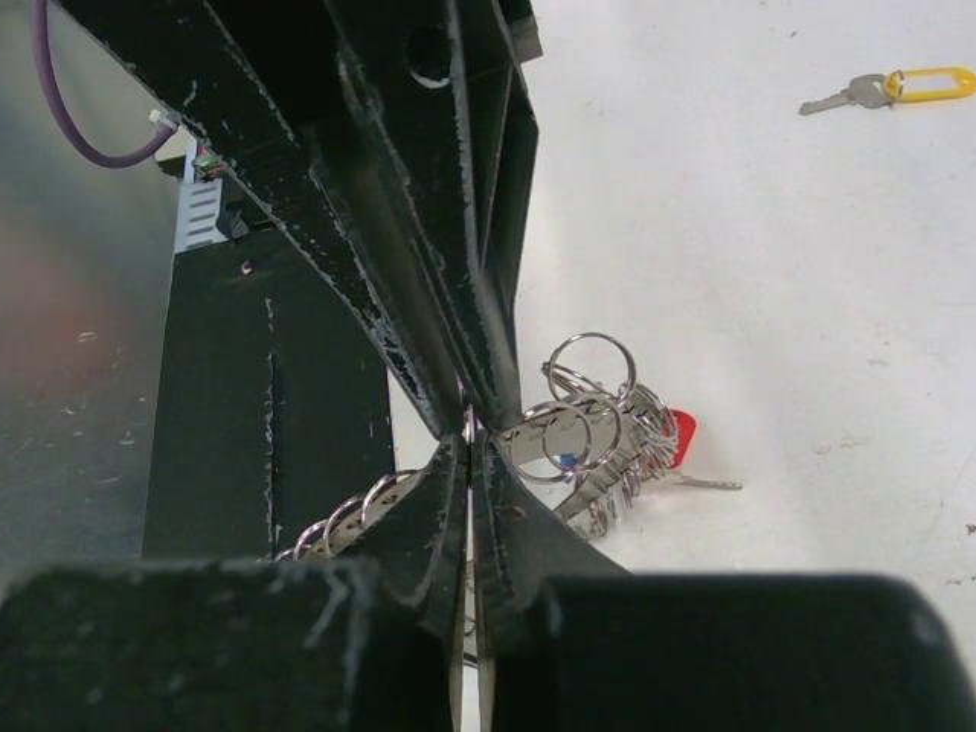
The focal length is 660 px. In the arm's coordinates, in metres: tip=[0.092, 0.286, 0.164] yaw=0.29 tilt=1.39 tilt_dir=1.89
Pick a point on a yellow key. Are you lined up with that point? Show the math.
Yellow key: pixel (900, 90)
Spot straight below the gripper: (534, 581)
Offset right in the picture: about 0.216 m
Offset up in the picture: about 0.255 m
Picture right, in the arm's axes = (cos(yaw), sin(yaw)) = (cos(0.29), sin(0.29)) = (0.958, 0.286)
Picture up, in the arm's axes = (-sin(yaw), cos(yaw)) = (-0.286, 0.958)
Move = offset right * picture right + offset up * picture up = 0.216 * (0.958, 0.286) + 0.255 * (-0.286, 0.958) = (0.134, 0.306) m
New position = tip + move = (0.092, 0.286) + (0.134, 0.306) = (0.226, 0.592) m
Distance to move = sqrt(0.134^2 + 0.306^2) = 0.334 m
Lined up (within 0.02 m)? 0.334 >= 0.02, so no
